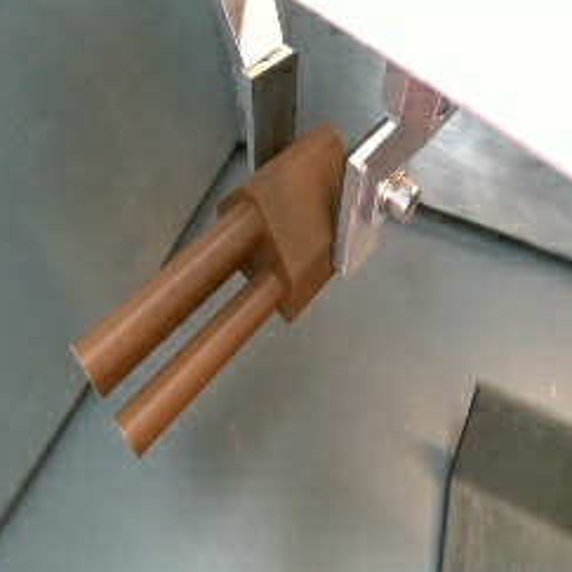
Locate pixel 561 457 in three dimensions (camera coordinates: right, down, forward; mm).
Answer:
(134, 63, 178)

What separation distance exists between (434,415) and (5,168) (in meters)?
0.26

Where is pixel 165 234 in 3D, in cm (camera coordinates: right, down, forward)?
(-8.6, -2.8, 26.4)

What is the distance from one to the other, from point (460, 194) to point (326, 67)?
13.0cm

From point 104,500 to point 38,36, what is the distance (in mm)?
206

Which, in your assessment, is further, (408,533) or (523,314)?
(523,314)

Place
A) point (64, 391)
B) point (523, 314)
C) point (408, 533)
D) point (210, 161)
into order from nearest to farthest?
point (408, 533) < point (64, 391) < point (523, 314) < point (210, 161)

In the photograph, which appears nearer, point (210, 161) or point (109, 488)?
point (109, 488)

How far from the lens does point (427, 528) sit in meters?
0.19

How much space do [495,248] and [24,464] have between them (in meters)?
0.32

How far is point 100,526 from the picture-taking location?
0.620 feet

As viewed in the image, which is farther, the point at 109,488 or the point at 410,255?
the point at 410,255

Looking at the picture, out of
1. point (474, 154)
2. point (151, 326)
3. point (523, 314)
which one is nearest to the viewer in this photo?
point (151, 326)

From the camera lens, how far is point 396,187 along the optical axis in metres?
0.12

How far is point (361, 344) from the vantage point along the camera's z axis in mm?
239

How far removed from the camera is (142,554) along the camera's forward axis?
0.18 m

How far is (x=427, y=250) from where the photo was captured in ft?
0.91

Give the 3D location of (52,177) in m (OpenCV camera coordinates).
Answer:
(-0.138, -0.048, 0.215)

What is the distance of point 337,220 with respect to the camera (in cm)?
13.1

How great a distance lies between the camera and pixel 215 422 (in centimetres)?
21.5

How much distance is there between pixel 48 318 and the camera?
20.7 cm

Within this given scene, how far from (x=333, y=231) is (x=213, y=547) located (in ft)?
0.44
